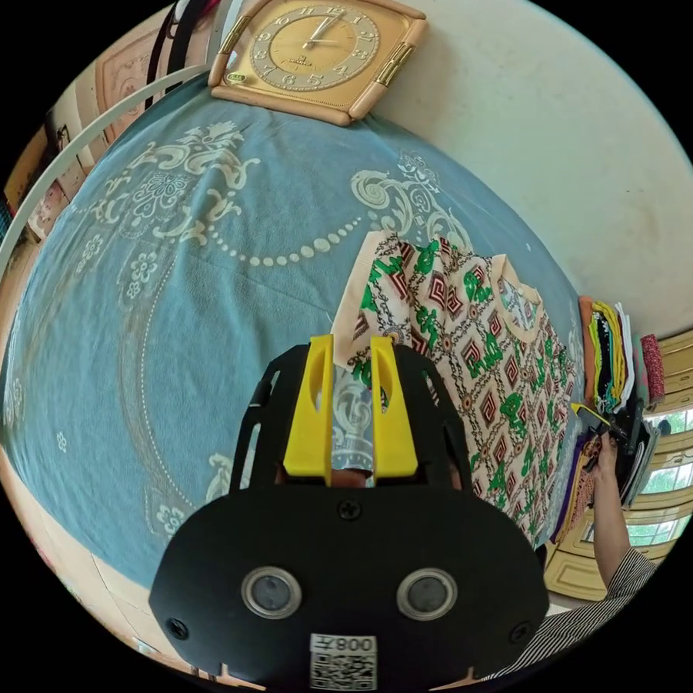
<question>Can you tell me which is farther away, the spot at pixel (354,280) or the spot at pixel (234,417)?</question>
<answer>The spot at pixel (354,280).</answer>
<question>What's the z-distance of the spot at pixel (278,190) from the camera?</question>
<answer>9 inches.</answer>
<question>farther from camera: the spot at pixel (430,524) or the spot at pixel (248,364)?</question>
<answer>The spot at pixel (248,364).</answer>
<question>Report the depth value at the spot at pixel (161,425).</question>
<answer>6 inches.</answer>
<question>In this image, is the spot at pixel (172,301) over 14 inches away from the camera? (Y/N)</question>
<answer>N.</answer>
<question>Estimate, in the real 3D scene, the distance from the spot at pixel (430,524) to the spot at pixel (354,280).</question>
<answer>8 inches.</answer>
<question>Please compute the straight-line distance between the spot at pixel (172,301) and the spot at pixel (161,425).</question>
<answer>4 inches.</answer>
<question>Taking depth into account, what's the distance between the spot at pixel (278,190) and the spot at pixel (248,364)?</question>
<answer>8 inches.</answer>
